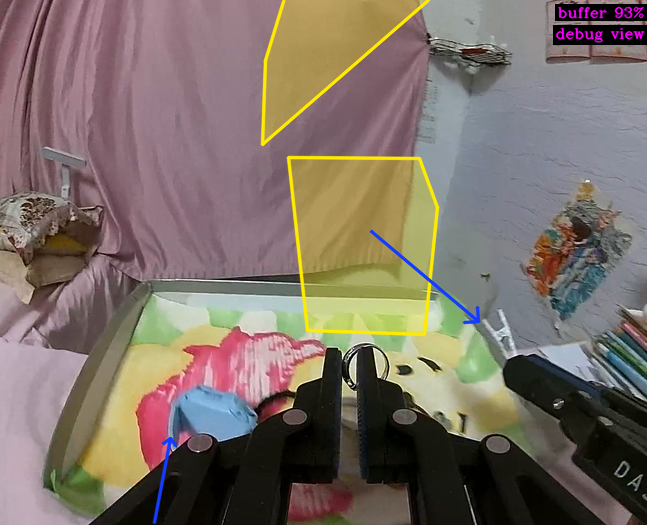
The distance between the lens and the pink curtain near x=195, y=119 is 942 millimeters.
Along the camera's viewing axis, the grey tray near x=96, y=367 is 178 millimeters out.
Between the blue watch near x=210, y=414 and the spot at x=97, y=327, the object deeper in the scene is the spot at x=97, y=327.
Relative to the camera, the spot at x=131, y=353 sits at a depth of 230 millimeters.
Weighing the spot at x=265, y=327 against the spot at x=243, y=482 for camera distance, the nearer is the spot at x=243, y=482.
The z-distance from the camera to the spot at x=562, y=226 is 671 millimeters.
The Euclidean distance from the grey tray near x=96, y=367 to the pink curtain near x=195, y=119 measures 1008 millimeters.
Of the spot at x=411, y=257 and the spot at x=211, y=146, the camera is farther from the spot at x=411, y=257.
